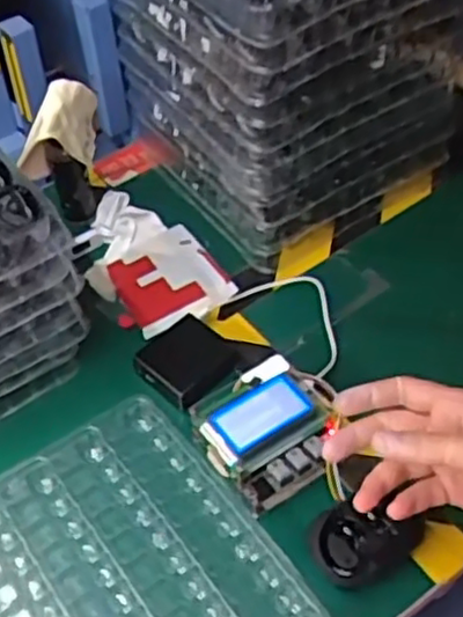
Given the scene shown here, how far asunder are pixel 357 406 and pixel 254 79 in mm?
290

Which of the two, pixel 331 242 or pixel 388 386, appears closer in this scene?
pixel 388 386

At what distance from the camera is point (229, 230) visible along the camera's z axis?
0.832 metres

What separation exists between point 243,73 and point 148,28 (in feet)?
0.515

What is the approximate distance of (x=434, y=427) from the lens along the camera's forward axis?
523 millimetres

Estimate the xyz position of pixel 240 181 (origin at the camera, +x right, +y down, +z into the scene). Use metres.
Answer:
(0.008, -0.122, 0.750)

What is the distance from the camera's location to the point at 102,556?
59.8cm

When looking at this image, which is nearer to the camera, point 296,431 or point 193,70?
point 296,431

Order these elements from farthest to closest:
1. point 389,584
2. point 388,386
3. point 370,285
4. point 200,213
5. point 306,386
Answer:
point 200,213, point 370,285, point 306,386, point 389,584, point 388,386

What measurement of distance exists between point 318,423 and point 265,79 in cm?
29.0

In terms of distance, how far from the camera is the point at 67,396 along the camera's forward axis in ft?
2.381

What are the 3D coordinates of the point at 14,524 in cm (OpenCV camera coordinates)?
(-17.2, 17.2, 61.8)

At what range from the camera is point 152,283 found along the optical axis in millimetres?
806

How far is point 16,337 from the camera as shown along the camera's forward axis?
653mm

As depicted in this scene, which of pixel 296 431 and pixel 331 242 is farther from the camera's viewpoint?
pixel 331 242

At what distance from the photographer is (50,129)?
744 mm

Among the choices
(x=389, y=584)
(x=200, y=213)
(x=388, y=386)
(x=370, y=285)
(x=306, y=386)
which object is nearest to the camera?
(x=388, y=386)

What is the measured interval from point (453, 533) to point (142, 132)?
557 mm

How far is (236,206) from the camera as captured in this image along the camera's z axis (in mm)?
795

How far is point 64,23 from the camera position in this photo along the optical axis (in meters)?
1.054

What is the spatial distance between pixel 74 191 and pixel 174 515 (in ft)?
1.279

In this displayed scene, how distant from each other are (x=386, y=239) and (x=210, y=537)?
38.6cm

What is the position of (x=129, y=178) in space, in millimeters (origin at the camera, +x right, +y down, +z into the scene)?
(-120, -152, 910)
